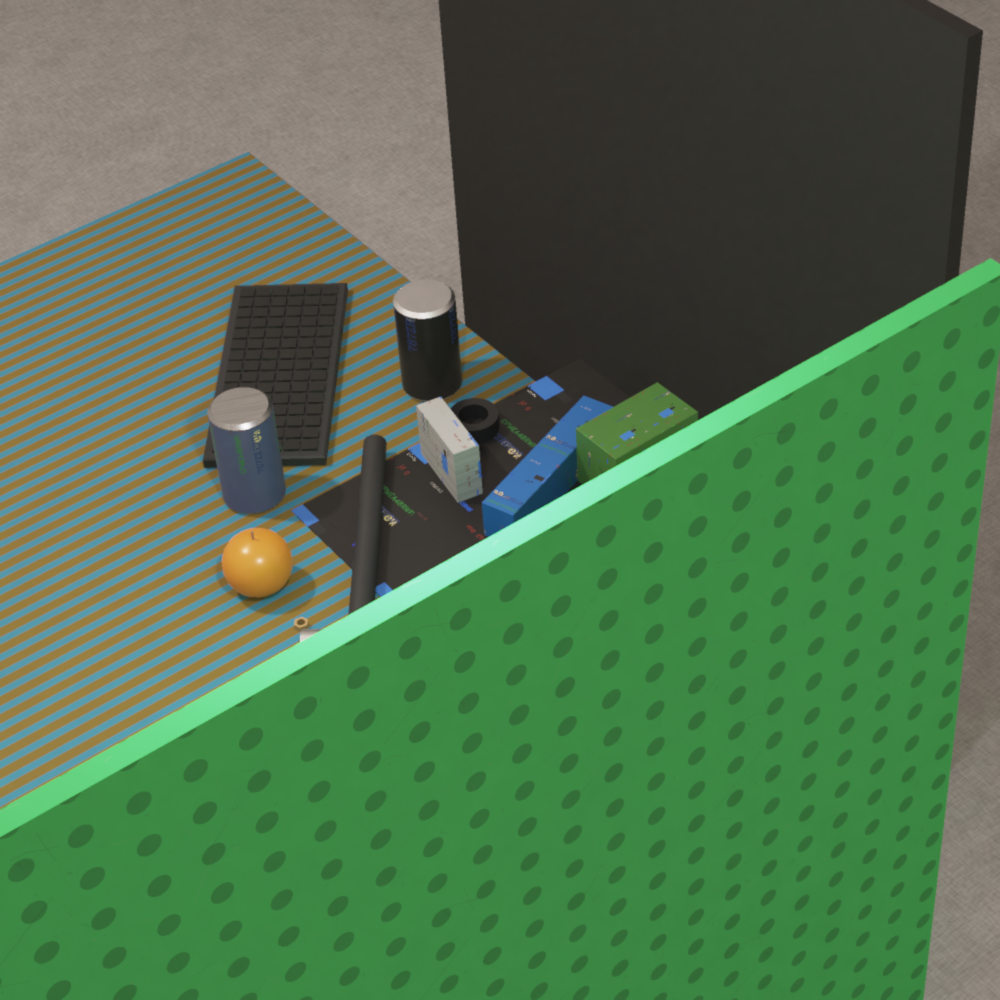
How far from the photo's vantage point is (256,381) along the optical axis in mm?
2532

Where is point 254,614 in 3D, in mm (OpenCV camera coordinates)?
(-242, 113, 2290)

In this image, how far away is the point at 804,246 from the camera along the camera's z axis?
254.9 centimetres

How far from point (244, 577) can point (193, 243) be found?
2.056ft

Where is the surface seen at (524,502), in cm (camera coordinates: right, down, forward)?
(2.4, 0.2, 231.8)

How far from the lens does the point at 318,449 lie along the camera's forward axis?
244.6 cm

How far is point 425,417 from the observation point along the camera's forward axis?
2.390m

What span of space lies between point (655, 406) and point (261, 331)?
48.8cm

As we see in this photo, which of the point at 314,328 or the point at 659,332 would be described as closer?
the point at 314,328

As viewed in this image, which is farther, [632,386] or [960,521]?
[632,386]

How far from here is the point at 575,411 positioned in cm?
241.6

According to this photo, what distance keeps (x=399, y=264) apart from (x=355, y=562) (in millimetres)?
1668

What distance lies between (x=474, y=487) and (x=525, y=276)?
2.549 feet

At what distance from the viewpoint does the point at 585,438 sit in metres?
2.350

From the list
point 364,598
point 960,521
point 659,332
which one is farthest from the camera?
point 659,332

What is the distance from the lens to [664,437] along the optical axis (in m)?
2.352

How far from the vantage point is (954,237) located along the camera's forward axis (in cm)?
234.2
